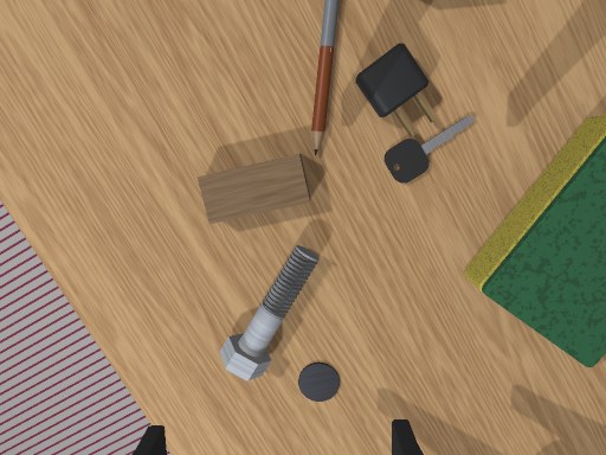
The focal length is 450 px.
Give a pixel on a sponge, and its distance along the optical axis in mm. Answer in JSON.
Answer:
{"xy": [556, 250], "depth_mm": 219}

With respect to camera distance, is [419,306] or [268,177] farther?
[419,306]

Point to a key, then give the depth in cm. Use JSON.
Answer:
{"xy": [417, 153], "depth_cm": 24.5}

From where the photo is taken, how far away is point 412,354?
0.885 feet

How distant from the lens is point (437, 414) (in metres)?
0.28

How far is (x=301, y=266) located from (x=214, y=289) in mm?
59

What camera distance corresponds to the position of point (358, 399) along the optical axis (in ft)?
0.91

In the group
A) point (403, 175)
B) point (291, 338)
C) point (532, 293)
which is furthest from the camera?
point (291, 338)

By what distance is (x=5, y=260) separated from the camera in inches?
43.16

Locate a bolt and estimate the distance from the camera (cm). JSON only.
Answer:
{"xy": [268, 318], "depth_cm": 24.8}

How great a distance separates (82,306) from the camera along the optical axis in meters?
0.27

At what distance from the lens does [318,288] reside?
10.42 inches

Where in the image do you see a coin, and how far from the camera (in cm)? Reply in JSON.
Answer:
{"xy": [318, 382], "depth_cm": 27.3}

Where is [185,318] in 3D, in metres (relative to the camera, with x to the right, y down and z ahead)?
(-0.072, 0.055, 0.271)

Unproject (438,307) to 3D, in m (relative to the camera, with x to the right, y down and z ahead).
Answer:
(0.080, 0.047, 0.264)

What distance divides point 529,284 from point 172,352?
0.678 feet

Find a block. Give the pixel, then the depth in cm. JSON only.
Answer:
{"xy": [255, 188], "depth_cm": 23.7}

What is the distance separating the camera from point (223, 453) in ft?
0.94

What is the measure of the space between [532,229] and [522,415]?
0.13 meters

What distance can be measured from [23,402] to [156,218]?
120.0cm

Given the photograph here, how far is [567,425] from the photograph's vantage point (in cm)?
27.4

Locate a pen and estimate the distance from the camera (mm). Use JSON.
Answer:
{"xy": [324, 70], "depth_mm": 236}

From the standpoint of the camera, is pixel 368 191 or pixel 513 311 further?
pixel 368 191
